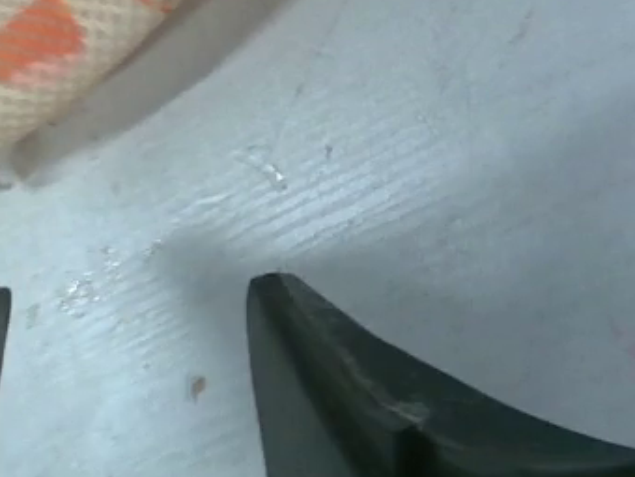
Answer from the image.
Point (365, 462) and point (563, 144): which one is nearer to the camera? point (365, 462)
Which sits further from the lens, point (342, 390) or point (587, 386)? point (587, 386)
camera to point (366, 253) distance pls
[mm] 182
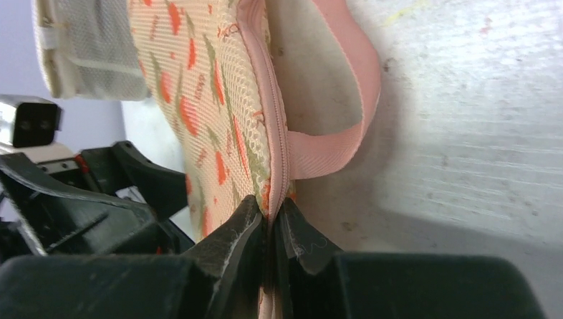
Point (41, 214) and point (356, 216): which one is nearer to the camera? point (356, 216)
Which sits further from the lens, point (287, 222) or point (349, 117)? point (349, 117)
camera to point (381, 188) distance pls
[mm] 141
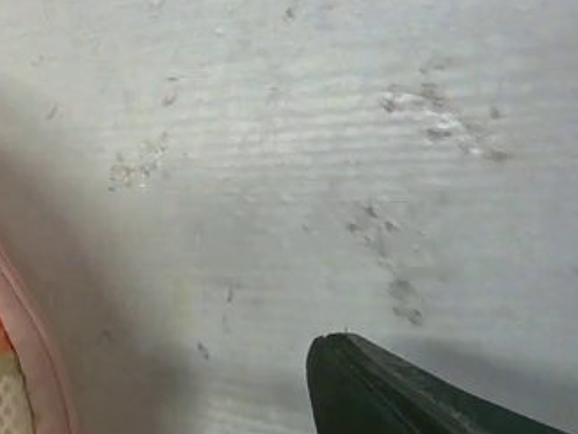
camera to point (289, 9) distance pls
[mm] 189
